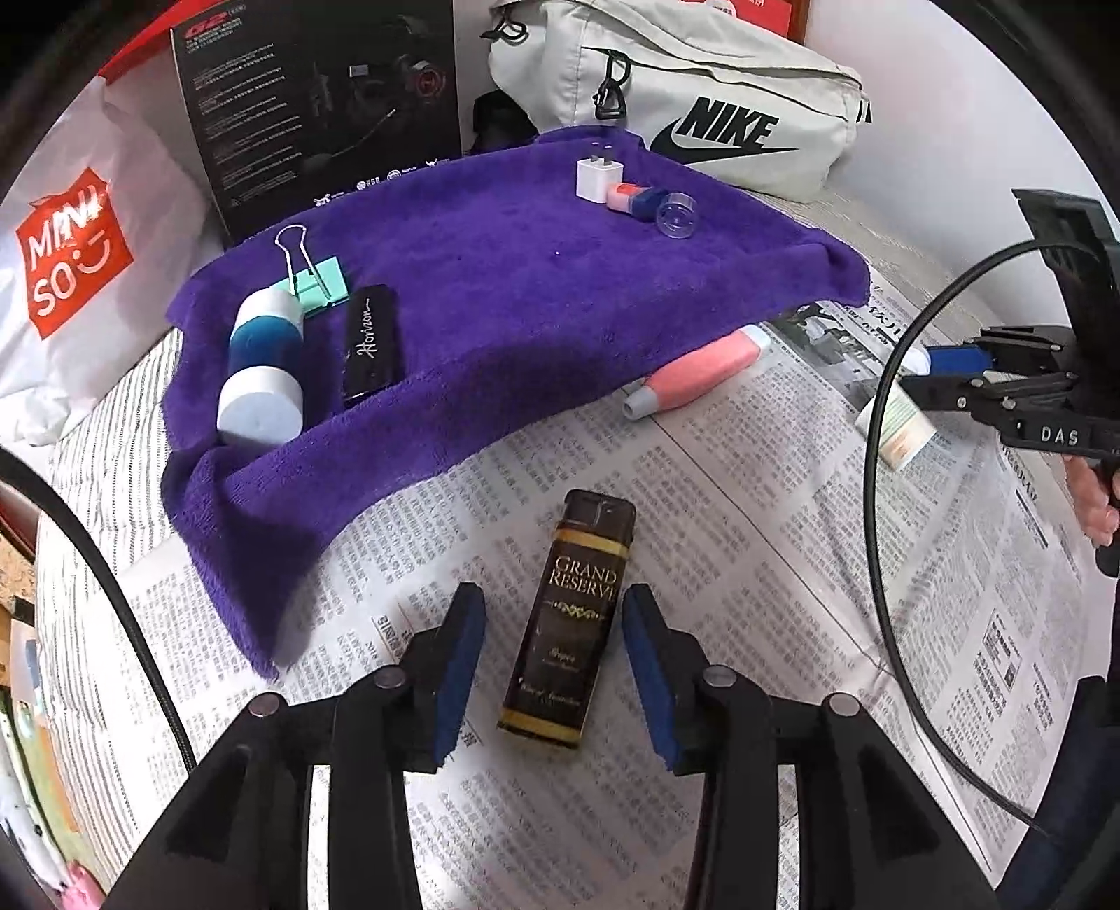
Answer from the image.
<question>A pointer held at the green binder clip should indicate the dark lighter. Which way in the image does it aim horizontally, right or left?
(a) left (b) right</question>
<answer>(b) right</answer>
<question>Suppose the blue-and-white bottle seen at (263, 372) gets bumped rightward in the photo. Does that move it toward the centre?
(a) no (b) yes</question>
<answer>(b) yes</answer>
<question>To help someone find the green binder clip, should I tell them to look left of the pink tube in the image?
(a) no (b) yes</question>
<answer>(b) yes</answer>
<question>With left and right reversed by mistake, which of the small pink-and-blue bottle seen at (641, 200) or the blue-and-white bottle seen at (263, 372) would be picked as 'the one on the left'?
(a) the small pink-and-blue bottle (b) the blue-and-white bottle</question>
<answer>(a) the small pink-and-blue bottle</answer>
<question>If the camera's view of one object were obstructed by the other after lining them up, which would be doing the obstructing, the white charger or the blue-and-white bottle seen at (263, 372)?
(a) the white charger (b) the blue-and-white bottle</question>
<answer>(b) the blue-and-white bottle</answer>
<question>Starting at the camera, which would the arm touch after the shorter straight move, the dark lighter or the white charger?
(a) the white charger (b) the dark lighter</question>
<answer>(b) the dark lighter</answer>
